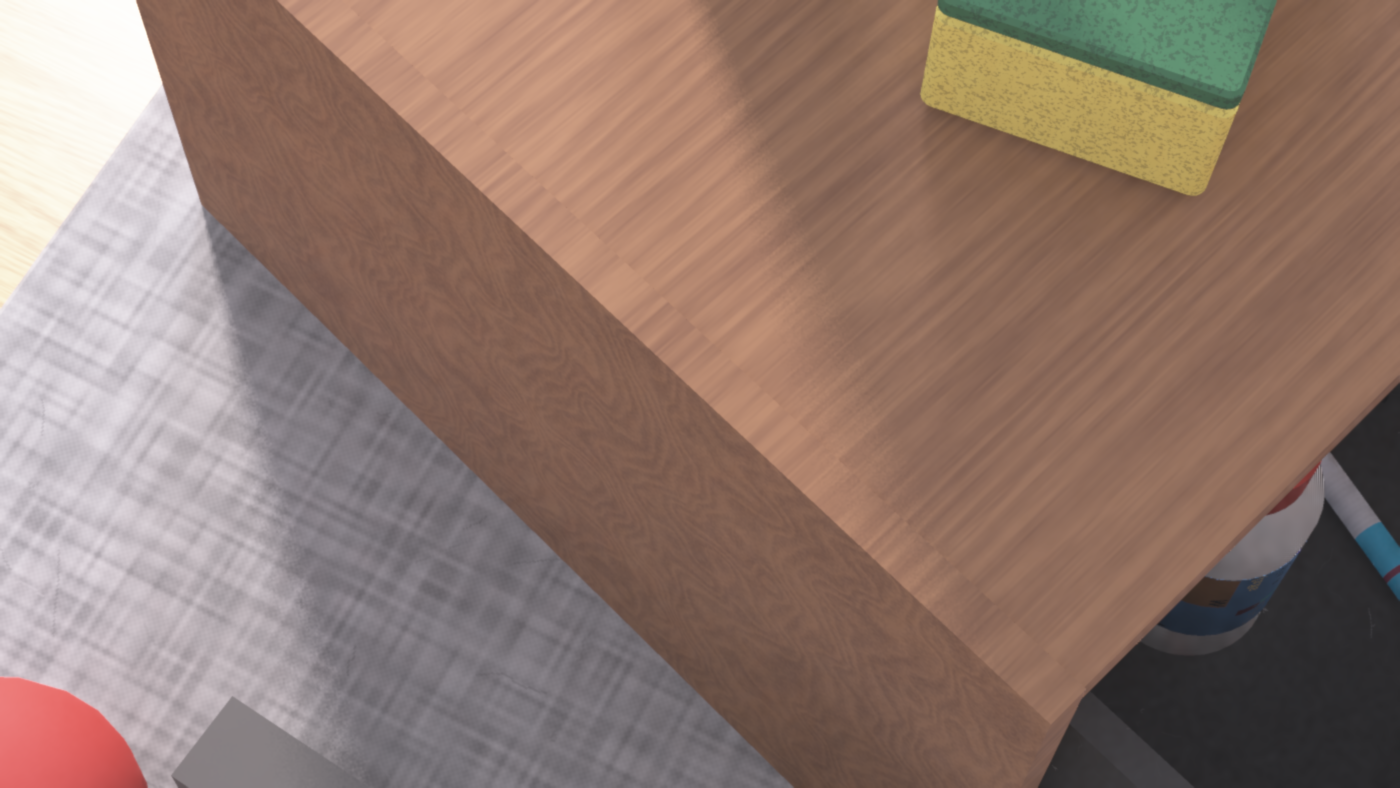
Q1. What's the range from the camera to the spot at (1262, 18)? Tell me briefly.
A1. Roughly 484 mm from the viewpoint.

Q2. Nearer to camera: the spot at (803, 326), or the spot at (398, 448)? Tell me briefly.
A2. The spot at (803, 326) is closer.

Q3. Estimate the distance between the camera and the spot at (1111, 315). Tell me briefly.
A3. Close to 502 mm.

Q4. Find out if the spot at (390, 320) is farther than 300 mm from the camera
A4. yes

